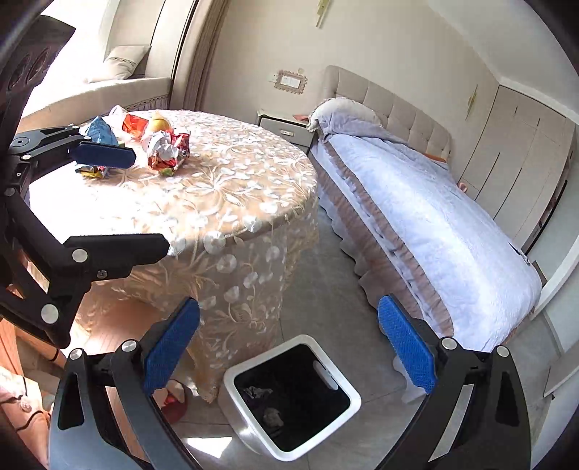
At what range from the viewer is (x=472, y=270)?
48.3 centimetres

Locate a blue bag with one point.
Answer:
[101, 132]

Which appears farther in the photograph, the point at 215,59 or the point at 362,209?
the point at 215,59

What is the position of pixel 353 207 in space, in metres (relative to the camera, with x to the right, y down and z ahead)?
(0.340, -0.157, 1.127)

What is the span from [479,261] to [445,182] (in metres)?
1.43

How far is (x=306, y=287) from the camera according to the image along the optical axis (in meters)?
0.93

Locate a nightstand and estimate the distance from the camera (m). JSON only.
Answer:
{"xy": [282, 125], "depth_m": 1.567}

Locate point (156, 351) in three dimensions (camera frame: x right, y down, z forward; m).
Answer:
(-0.048, 0.042, 0.063)

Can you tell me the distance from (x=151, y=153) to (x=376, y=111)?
218.3 cm

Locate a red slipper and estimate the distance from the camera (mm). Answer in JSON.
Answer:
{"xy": [175, 407], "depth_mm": 387}

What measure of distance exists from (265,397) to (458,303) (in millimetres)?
608

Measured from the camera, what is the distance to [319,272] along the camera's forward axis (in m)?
1.02

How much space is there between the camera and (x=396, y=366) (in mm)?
675

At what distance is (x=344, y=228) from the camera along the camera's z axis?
3.969 feet

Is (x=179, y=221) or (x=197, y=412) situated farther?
(x=197, y=412)

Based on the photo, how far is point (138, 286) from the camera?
190 mm

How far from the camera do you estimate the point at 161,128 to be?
34.6 centimetres

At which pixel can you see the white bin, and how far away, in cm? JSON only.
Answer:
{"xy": [263, 360], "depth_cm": 36.3}

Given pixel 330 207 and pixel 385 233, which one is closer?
pixel 385 233

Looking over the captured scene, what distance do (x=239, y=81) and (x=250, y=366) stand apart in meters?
2.06

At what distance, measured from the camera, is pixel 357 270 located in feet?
3.43
